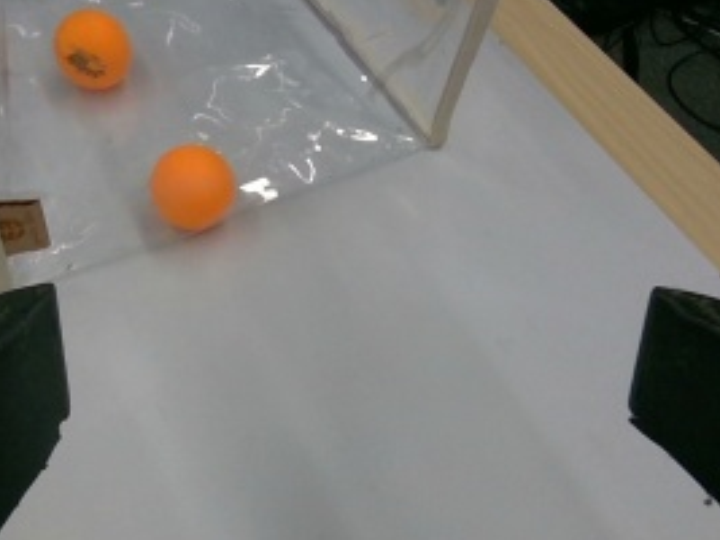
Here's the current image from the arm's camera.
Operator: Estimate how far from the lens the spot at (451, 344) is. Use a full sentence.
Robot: From the viewpoint of this photo, the spot at (451, 344) is 284 mm away.
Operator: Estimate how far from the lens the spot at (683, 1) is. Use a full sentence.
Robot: From the viewpoint of this photo, the spot at (683, 1) is 1670 mm away.
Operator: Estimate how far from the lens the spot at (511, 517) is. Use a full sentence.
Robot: From the viewpoint of this photo, the spot at (511, 517) is 250 mm away.
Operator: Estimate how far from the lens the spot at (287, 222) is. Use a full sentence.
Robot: From the viewpoint of this photo, the spot at (287, 222) is 298 mm away.
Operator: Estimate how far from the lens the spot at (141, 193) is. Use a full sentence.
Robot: From the viewpoint of this photo, the spot at (141, 193) is 288 mm away.
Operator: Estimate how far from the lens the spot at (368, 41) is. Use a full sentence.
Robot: From the viewpoint of this photo, the spot at (368, 41) is 373 mm away.
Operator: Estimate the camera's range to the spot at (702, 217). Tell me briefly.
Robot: The depth at the spot at (702, 217) is 394 mm.
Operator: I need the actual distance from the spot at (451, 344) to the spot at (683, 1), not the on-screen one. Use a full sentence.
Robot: The real-world distance between the spot at (451, 344) and the spot at (683, 1) is approximately 1781 mm.
